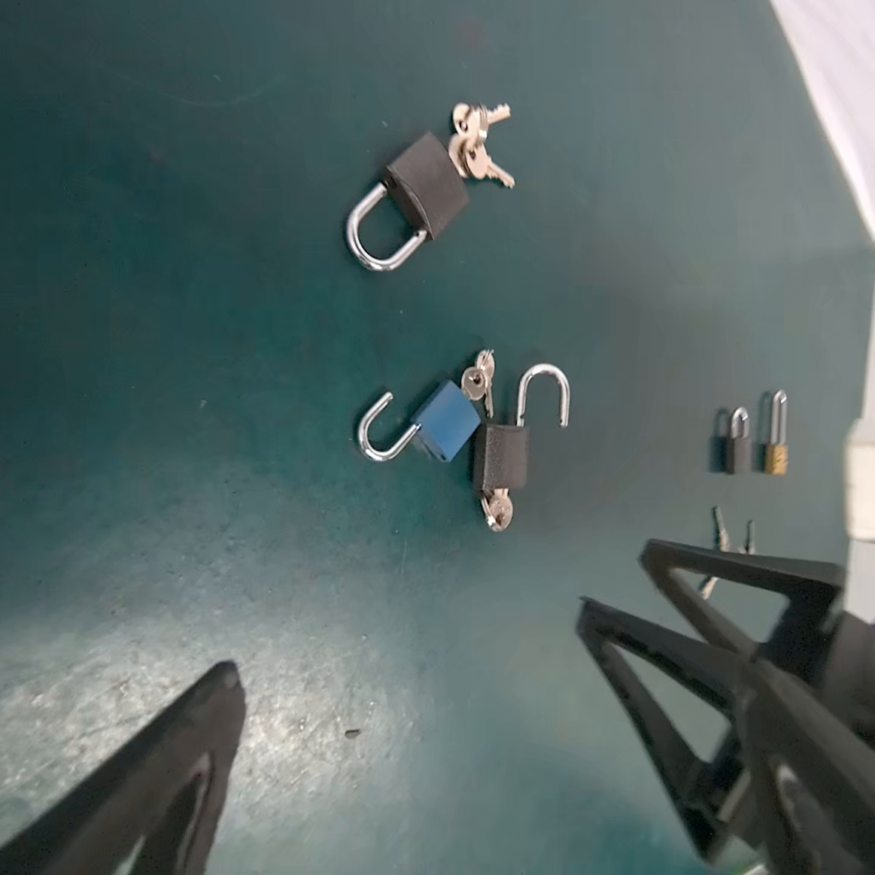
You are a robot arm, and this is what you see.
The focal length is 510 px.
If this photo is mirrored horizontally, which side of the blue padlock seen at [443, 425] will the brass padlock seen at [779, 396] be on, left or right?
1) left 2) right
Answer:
1
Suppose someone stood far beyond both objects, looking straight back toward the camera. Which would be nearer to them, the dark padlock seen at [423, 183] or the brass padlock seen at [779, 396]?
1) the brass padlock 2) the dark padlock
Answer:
1
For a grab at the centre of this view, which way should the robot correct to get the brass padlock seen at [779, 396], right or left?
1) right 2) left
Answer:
1
